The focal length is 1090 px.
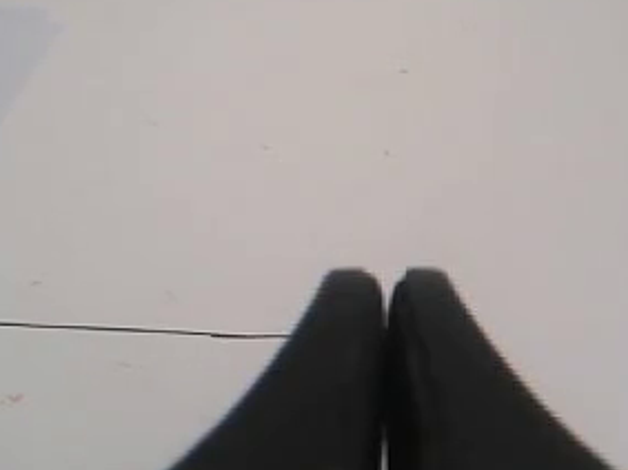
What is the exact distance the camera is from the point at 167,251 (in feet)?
1.271

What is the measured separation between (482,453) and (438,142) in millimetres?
361

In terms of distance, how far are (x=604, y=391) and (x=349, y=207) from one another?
0.379 ft

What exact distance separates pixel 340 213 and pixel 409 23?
0.142 metres

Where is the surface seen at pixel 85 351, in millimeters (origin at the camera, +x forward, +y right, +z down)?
(354, -71, 36)

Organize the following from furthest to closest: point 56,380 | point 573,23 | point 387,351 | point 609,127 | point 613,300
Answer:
point 573,23 > point 609,127 > point 613,300 > point 56,380 > point 387,351

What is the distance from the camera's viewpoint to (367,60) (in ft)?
1.577

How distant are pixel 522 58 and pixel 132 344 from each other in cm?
22.8

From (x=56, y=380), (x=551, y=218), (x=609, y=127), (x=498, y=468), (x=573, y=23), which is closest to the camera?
(x=498, y=468)

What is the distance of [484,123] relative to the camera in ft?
1.460

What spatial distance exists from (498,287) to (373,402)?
285mm

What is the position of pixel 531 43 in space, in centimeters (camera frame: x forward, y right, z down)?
(49.3, 10.0, -8.8)

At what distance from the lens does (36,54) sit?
1.581 ft

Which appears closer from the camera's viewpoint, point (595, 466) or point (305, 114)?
point (595, 466)

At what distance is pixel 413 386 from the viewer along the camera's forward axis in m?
0.091

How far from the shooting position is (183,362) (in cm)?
35.0

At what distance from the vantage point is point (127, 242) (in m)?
0.391

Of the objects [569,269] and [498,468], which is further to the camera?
[569,269]

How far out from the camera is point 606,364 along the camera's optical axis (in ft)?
1.143

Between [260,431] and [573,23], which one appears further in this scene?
[573,23]

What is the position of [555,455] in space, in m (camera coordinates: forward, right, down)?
(0.080, 0.017, 0.016)

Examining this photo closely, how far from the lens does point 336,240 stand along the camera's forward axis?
0.391m

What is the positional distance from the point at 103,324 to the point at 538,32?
0.252 metres
